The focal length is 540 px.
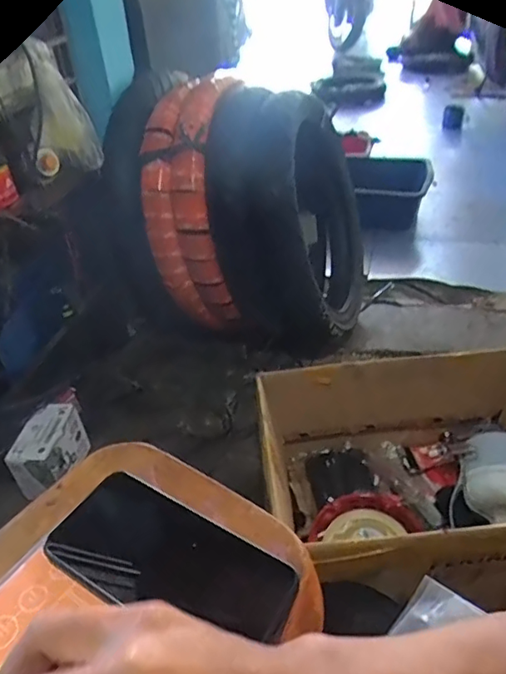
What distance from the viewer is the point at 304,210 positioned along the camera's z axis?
1356mm

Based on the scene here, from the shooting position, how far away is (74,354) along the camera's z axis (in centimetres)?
114.0

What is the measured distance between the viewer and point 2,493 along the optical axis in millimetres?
1000

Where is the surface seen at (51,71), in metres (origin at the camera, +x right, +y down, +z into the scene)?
(-0.328, -0.431, 0.875)

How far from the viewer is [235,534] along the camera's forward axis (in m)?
0.383

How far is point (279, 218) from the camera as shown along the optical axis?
3.166 ft

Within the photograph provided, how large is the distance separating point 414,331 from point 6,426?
0.925 meters

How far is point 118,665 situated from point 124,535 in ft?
0.582

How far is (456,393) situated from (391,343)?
358 millimetres

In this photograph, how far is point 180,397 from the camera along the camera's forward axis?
1.203m

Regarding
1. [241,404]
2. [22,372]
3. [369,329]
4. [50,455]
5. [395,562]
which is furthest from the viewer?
[369,329]

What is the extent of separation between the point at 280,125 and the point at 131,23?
433mm

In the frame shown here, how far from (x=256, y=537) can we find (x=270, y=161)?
73.0cm

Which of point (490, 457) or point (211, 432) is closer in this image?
point (490, 457)

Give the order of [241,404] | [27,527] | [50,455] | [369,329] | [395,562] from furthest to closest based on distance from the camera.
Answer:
[369,329] → [241,404] → [50,455] → [395,562] → [27,527]

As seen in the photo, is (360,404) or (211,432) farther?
(211,432)

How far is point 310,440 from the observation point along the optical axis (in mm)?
979

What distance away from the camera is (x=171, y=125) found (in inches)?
39.84

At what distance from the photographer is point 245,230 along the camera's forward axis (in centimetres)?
100.8

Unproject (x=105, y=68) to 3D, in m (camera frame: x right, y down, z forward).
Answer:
(-0.293, -0.533, 1.070)

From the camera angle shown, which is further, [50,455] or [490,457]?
[50,455]

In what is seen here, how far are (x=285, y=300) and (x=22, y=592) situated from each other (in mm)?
780

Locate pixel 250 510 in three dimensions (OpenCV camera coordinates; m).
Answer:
(-0.002, 0.130, 0.403)
